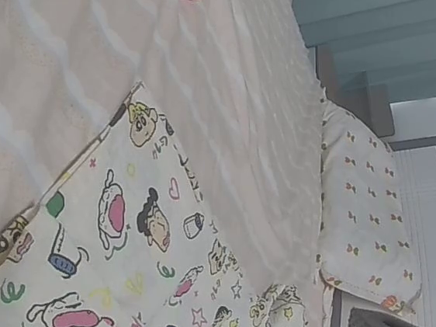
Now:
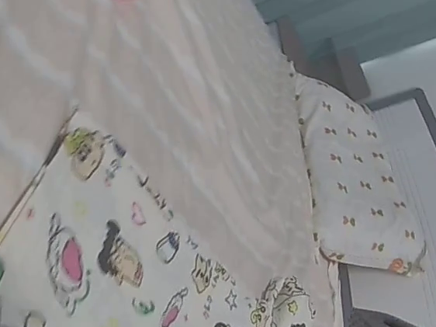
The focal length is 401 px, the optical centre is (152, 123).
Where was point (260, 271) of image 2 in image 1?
[264, 274]
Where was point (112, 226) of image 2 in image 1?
[152, 193]
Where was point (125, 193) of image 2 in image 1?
[167, 167]
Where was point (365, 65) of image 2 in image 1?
[394, 105]
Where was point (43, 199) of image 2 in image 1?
[103, 153]
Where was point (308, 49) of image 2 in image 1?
[341, 79]
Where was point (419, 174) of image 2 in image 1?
[427, 218]
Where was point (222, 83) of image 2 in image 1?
[259, 93]
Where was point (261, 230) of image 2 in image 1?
[272, 235]
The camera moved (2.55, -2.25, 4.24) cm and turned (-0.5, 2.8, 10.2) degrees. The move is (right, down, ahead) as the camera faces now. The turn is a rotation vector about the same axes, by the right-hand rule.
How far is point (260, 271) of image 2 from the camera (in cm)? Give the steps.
Same point in image 1: (264, 274)
Lens distortion: too large to triangulate
Estimated depth ≈ 57.9 cm
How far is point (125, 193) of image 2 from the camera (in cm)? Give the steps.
Same point in image 1: (167, 167)
Lens distortion: small
With the camera's turn undone = (167, 167) rotated by (0.5, -2.8, -10.2) degrees = (155, 162)
Shift in y = 162 - 193 = -31 px
Pixels from centre = 162 - 123 = 39 px
Depth = (focal length * move down - pixels from centre * move ahead) / shift = (401 * (-2.25) - 39 * 4.24) / (-31) = (-902.25 - 165.36) / (-31) = -1067.61 / (-31) = 34.4 cm
